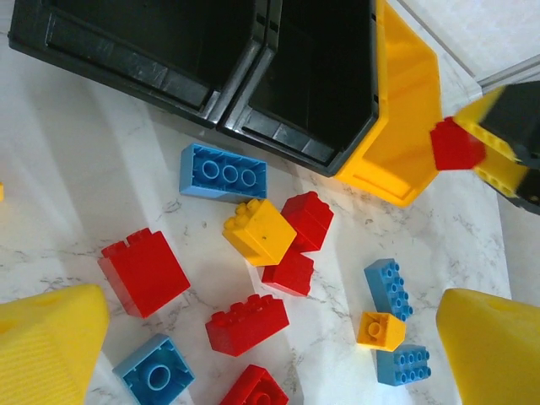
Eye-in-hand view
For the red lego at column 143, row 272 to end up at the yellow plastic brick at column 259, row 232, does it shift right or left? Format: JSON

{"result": "right"}

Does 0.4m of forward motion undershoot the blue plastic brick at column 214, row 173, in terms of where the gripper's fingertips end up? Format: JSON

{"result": false}

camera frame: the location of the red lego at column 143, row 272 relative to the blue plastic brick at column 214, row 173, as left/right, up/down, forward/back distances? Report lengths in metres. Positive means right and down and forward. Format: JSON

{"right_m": -0.030, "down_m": 0.059, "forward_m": -0.055}

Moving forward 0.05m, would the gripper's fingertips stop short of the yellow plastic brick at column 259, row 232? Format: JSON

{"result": true}

